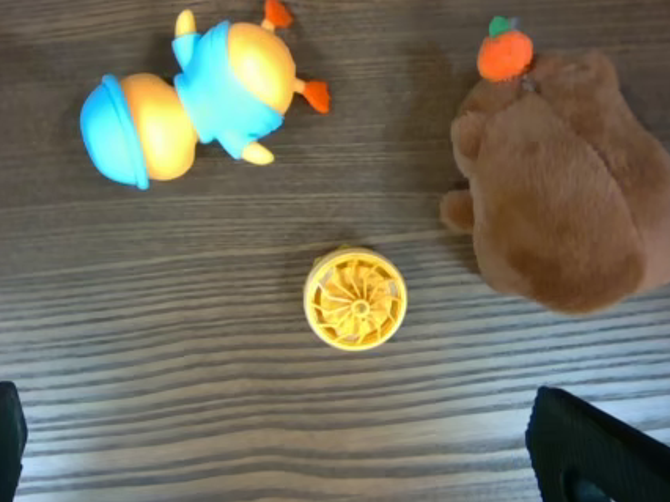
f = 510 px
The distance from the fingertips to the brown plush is 150 millimetres.
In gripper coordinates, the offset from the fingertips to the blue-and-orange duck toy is 26 millimetres left, 24 millimetres up and 154 millimetres forward.
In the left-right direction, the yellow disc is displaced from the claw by 36 millimetres right.
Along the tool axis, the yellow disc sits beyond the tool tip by 143 millimetres.
